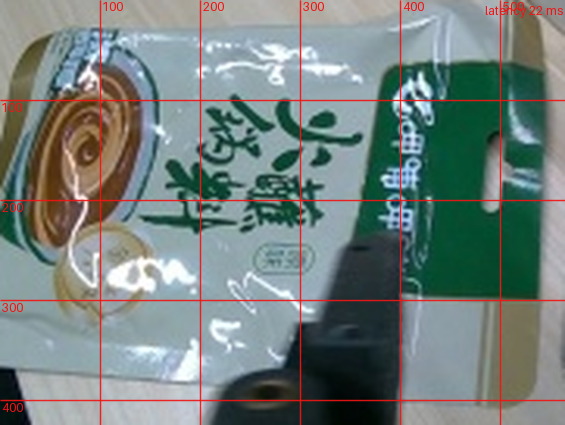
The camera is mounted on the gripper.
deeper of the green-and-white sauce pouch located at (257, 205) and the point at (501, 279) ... green-and-white sauce pouch located at (257, 205)
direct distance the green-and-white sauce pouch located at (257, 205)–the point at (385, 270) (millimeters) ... 105
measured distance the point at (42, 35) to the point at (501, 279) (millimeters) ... 207
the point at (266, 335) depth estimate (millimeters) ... 182
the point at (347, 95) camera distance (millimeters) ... 210
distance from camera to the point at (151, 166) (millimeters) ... 213
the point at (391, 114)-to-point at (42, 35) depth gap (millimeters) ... 86
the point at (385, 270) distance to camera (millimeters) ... 97
